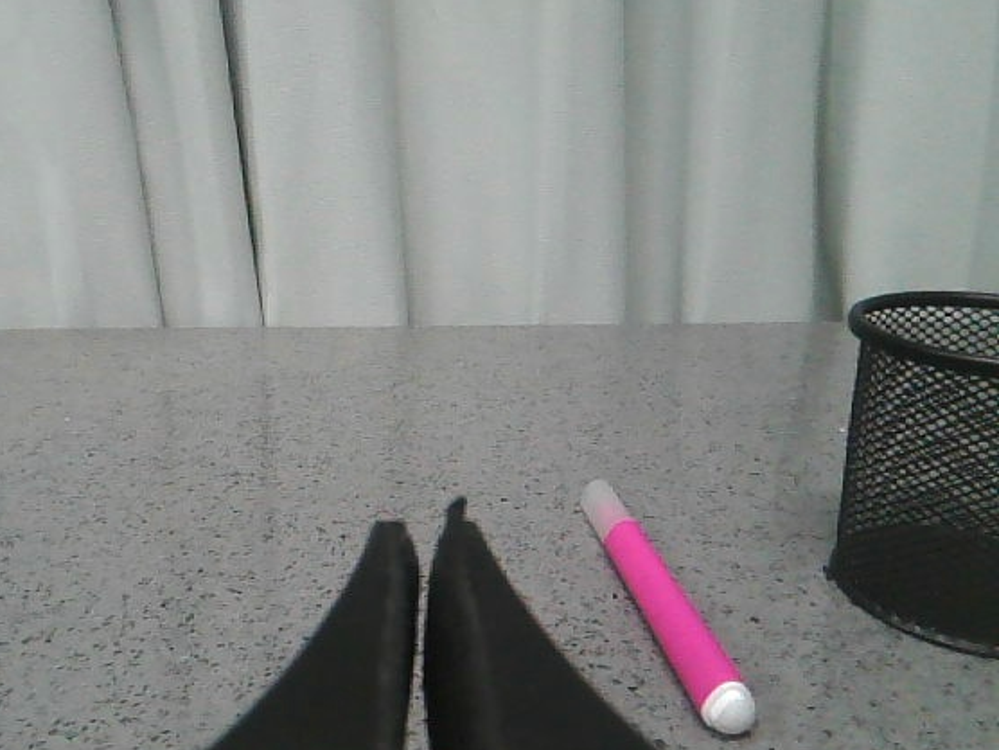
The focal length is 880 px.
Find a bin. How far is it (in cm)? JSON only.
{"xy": [928, 463], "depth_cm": 28.0}
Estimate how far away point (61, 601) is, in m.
0.32
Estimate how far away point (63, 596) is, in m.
0.32
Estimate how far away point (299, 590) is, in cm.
32.0
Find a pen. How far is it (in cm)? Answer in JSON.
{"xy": [667, 608], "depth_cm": 28.4}
